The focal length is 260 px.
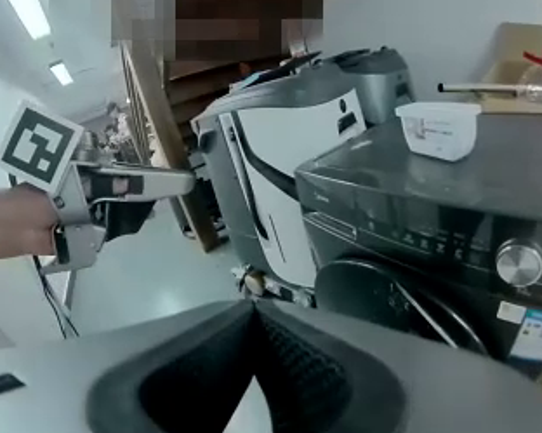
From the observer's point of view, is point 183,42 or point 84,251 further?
point 183,42

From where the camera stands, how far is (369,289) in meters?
0.509

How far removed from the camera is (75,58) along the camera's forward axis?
2.862 metres

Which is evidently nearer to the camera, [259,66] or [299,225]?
[299,225]

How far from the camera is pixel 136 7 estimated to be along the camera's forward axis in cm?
132.4

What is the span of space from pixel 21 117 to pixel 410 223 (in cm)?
51.3

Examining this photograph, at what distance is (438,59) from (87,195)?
1.840m

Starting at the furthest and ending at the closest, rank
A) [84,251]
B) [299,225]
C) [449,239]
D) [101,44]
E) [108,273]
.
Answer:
1. [101,44]
2. [108,273]
3. [299,225]
4. [449,239]
5. [84,251]

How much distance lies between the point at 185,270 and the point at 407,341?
2025 mm

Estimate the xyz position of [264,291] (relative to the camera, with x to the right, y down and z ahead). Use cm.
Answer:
(-3.2, 42.0, 146.6)

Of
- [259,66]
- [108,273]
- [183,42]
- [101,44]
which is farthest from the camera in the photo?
[101,44]

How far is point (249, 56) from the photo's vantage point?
5.983ft

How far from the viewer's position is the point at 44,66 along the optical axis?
271.2cm

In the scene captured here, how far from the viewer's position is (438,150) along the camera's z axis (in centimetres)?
44.9

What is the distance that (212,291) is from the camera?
1.661 m

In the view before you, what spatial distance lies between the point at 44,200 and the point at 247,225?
3.325ft

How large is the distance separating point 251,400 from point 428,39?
6.910ft

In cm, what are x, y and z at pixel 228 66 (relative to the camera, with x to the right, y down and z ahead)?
(-33.4, -117.5, 183.9)

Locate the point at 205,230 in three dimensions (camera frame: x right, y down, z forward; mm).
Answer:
(-514, 116, 2047)

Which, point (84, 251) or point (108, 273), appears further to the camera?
point (108, 273)

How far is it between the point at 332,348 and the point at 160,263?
7.462 feet

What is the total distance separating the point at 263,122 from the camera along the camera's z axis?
2.807ft

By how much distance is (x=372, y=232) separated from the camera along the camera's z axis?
0.486 meters
